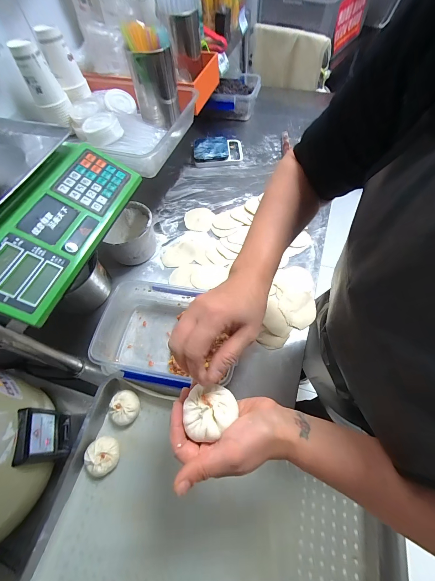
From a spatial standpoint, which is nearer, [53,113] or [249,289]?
[249,289]

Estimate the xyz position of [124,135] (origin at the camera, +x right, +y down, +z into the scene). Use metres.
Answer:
(-0.213, -0.352, 0.569)

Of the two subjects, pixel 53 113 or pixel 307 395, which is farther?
pixel 307 395

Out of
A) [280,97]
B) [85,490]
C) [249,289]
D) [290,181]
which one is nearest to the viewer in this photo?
[249,289]

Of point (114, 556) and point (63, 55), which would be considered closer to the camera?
point (114, 556)

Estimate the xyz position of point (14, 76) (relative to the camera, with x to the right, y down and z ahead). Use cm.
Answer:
(-44.0, -46.3, 54.2)

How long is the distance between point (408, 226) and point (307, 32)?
1391 mm

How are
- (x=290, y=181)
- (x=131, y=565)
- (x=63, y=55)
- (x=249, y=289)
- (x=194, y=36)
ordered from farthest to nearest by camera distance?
(x=194, y=36), (x=63, y=55), (x=131, y=565), (x=290, y=181), (x=249, y=289)

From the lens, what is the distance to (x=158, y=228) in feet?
2.686

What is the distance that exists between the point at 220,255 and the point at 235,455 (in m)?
0.566

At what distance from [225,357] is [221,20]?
3.862ft

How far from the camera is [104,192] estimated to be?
47.0 centimetres

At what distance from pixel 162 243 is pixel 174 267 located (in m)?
0.105

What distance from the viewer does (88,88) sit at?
0.658 meters

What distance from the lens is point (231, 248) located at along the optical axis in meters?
0.740

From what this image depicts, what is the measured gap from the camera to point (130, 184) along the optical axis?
492 millimetres

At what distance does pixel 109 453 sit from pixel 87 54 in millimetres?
967

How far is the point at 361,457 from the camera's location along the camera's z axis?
0.861 feet

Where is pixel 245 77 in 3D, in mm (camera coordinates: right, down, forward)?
(125, -939, 1107)

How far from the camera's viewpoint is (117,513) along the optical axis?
467 mm

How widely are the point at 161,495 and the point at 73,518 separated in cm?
16.7

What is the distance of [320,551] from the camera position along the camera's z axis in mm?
424

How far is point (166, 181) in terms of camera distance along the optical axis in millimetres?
936
